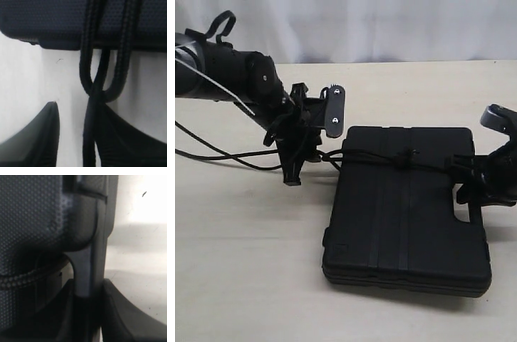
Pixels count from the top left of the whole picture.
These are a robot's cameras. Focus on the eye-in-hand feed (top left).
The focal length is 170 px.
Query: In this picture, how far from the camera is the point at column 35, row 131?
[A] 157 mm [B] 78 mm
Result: [B]
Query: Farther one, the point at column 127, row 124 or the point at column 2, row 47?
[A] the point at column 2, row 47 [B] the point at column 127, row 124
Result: [A]
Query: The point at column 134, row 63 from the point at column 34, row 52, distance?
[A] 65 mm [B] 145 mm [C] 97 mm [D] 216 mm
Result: [C]
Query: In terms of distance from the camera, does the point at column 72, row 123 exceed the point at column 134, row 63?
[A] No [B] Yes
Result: [B]
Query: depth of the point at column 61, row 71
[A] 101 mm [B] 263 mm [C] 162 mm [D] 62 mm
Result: [C]
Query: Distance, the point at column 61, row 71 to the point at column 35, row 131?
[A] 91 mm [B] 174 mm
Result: [A]
